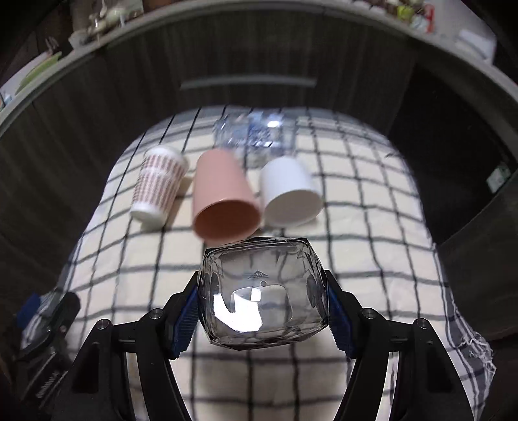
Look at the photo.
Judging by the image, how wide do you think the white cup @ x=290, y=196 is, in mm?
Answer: about 57 mm
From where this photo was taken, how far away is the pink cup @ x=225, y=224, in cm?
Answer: about 22.9 cm
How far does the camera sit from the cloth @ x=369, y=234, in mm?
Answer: about 236 mm
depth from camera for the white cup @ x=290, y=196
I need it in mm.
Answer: about 197 mm
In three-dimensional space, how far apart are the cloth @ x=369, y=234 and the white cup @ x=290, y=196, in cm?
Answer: about 12.7 cm
